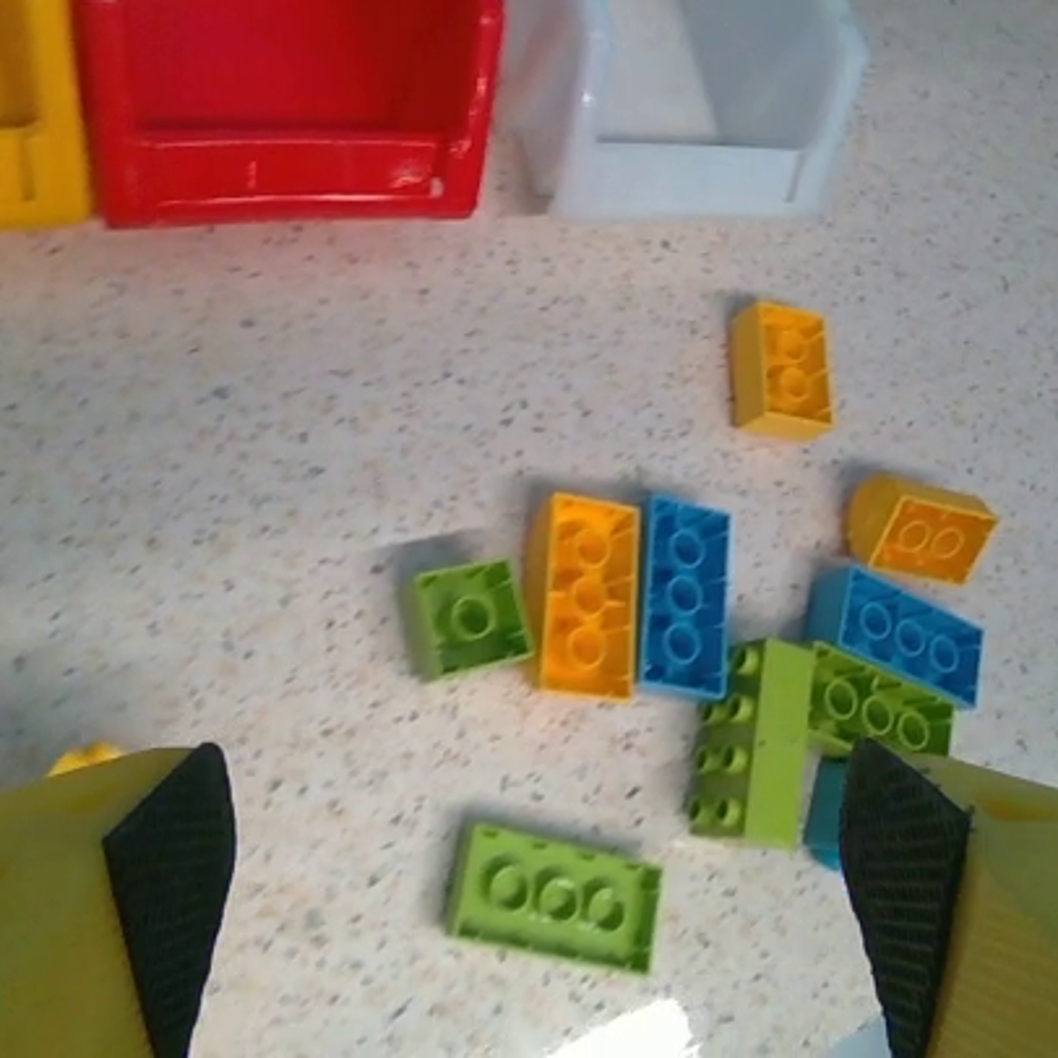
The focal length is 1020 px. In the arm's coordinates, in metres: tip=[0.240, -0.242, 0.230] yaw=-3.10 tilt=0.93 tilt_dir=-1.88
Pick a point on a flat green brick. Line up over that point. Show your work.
Flat green brick: pixel (553, 892)
Where the gripper would land: (207, 820)
Gap right in the picture ≈ 0.101 m
Gap up in the picture ≈ -0.019 m
Picture right, in the arm's axes = (cos(yaw), sin(yaw)) = (cos(-3.10), sin(-3.10)) = (-0.999, -0.042)
Picture up, in the arm's axes = (-sin(yaw), cos(yaw)) = (0.042, -0.999)
Move = gap right × picture right + gap up × picture up = 0.101 × (-0.999, -0.042) + (-0.019) × (0.042, -0.999) = (-0.102, 0.015) m
Target = tip + move = (0.240, -0.242) + (-0.102, 0.015) = (0.138, -0.227) m
Length of the move = √((-0.102)² + 0.015²) = 0.103 m
Lined up to begin with (within 0.02 m)? 0.103 ≥ 0.02, so no
